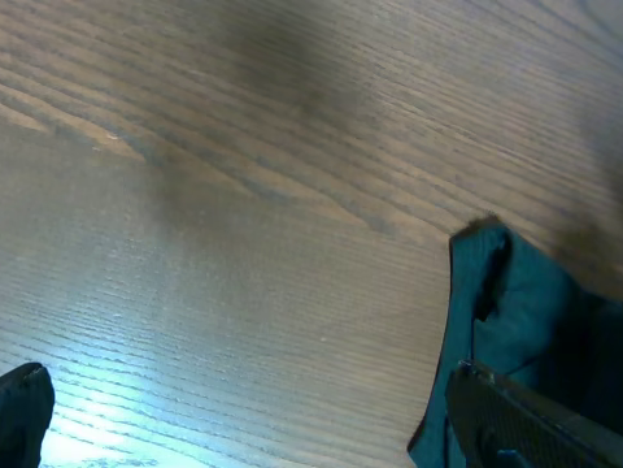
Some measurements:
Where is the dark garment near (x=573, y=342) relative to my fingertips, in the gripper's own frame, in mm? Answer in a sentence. Shift 251 mm right, 147 mm down and 186 mm forward.
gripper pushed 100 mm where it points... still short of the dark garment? Yes.
